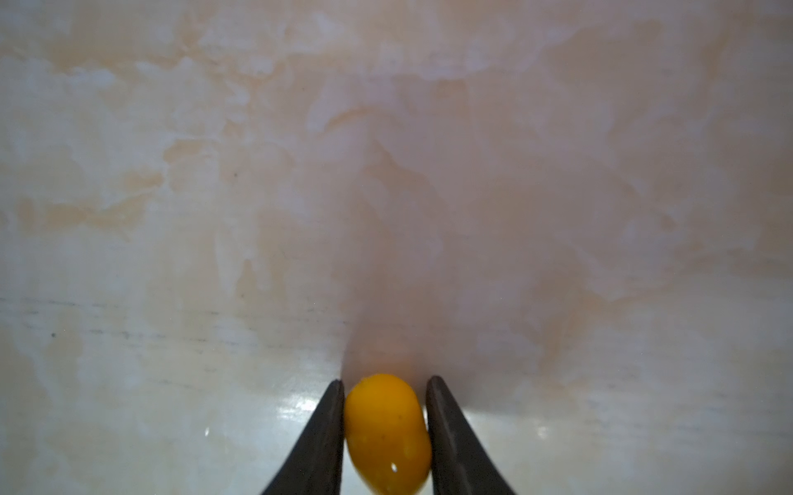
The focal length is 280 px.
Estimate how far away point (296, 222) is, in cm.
9.3
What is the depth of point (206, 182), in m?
0.094
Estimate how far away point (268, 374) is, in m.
0.100
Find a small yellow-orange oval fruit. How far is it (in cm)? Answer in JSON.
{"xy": [386, 434], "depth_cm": 7.8}
